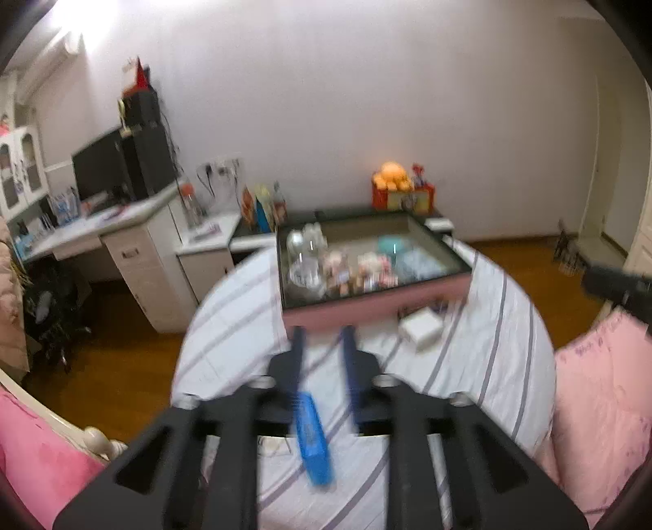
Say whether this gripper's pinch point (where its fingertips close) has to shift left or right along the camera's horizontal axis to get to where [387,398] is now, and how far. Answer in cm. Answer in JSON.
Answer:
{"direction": "right", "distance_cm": 2.2}

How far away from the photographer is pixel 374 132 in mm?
1253

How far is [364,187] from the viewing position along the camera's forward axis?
4.723ft

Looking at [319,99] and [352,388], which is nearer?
[352,388]

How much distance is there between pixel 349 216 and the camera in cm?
50.0

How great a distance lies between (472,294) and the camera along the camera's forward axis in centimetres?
35.2

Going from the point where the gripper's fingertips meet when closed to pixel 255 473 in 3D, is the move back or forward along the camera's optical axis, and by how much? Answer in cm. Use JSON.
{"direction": "back", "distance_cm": 8.6}

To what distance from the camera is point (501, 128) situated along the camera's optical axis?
1197 mm

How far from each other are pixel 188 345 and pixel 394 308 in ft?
0.970

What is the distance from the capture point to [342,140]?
1.273 metres

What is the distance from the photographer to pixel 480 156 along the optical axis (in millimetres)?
1332

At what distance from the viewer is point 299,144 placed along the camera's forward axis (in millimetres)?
1266

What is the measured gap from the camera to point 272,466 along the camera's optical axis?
0.601 feet

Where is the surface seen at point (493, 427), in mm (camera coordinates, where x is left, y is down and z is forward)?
(-50, 46, 49)

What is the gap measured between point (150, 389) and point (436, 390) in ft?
4.275

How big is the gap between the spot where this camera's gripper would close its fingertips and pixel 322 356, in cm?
17.9

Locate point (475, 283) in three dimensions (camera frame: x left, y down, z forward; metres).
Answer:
(-0.266, 0.025, 0.373)

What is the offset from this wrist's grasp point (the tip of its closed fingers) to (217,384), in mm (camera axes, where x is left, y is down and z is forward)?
(124, 105, 133)

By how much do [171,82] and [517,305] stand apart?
172.6 centimetres

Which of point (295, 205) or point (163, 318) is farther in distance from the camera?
point (295, 205)

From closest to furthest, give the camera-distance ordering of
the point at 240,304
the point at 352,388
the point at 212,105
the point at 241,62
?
the point at 352,388 → the point at 240,304 → the point at 241,62 → the point at 212,105

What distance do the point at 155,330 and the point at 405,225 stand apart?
1456mm

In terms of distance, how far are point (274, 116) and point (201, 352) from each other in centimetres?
127.2

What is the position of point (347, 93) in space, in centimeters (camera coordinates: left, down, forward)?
(-14.7, -94.7, 111.3)

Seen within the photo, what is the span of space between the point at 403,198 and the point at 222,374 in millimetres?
1252

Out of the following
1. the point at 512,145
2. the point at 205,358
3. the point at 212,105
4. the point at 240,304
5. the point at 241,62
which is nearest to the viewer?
the point at 205,358

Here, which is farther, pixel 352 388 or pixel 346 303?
pixel 346 303
